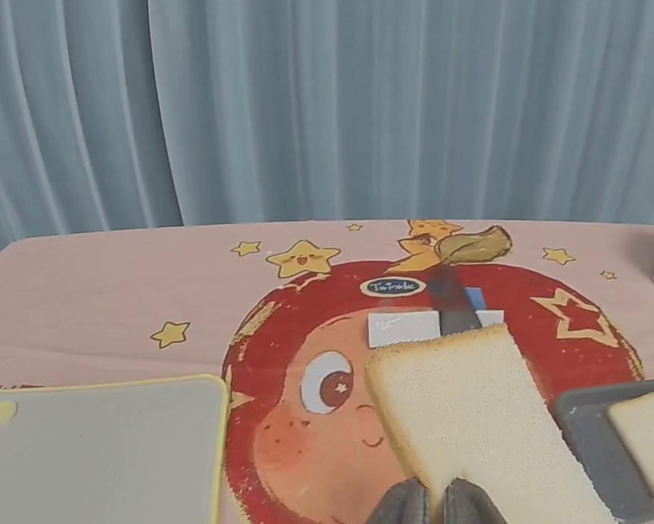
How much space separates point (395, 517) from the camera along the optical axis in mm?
65

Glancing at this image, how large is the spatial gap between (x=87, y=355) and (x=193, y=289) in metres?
0.13

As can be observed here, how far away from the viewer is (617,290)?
354mm

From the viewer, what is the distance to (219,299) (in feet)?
1.35

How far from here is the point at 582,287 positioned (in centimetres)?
36.7

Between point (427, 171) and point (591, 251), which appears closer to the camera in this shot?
point (591, 251)

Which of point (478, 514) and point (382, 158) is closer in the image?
point (478, 514)

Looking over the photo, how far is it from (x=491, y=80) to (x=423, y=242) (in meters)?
0.62

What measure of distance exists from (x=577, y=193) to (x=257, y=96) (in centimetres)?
93.5

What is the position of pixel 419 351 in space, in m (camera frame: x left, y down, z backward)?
(-0.023, 0.023, -0.096)

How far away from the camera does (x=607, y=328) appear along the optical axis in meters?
0.31

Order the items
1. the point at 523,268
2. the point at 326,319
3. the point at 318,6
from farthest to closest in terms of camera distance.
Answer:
the point at 318,6, the point at 523,268, the point at 326,319

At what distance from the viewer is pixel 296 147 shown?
1.05 metres

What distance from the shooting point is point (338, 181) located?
1.04 m

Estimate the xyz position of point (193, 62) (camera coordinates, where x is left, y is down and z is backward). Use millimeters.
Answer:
(342, -484, -916)

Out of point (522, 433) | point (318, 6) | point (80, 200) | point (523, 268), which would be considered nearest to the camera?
point (522, 433)

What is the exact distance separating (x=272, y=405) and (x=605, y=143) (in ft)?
3.67

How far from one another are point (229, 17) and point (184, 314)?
0.79 m

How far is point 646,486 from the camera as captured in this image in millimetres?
167

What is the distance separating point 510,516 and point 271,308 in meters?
0.33

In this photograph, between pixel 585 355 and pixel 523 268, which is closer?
pixel 585 355

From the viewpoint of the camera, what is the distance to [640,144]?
88.2cm

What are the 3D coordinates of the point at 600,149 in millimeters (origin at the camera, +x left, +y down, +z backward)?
(-756, -340, -913)
